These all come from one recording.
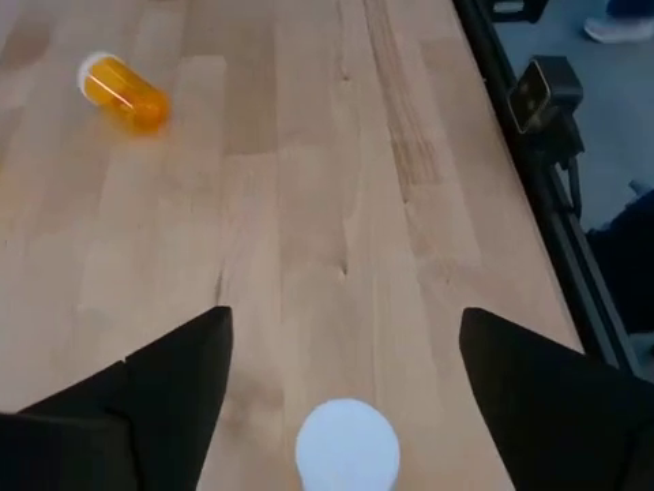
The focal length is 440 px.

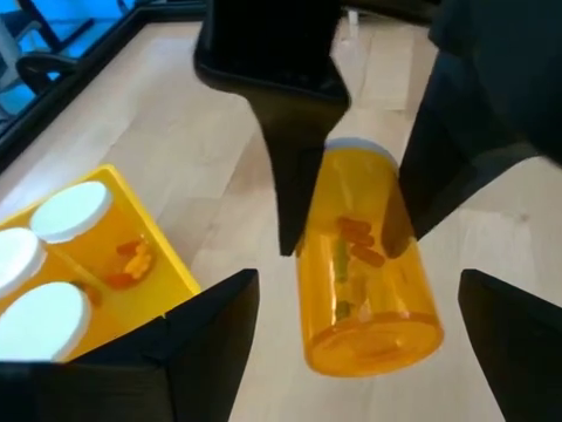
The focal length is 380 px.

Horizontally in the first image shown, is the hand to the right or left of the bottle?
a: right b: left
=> a
